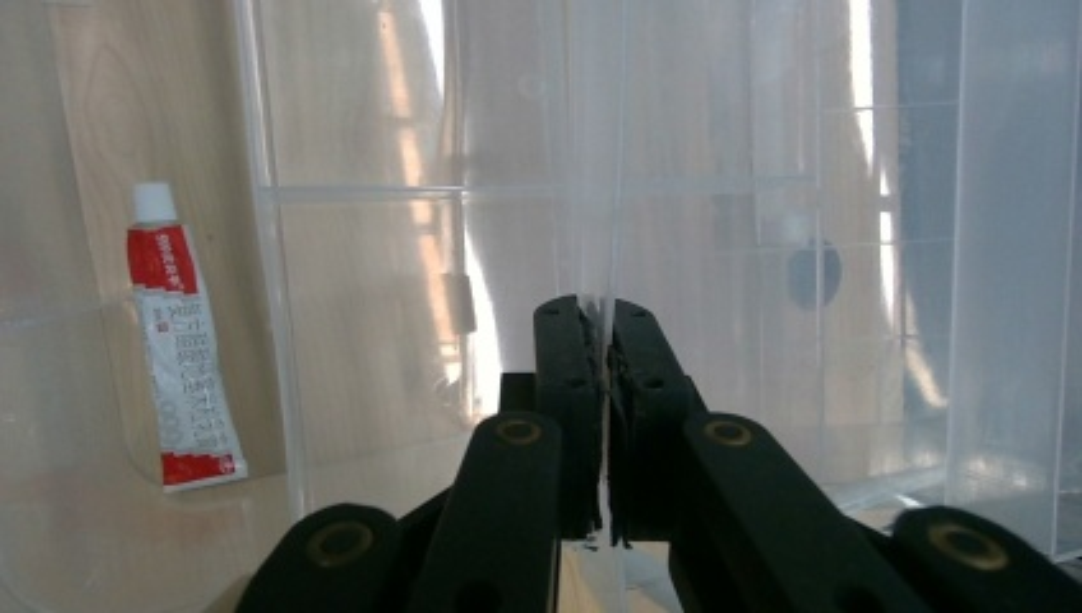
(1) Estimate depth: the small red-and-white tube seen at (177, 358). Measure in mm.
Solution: It's 227 mm away.
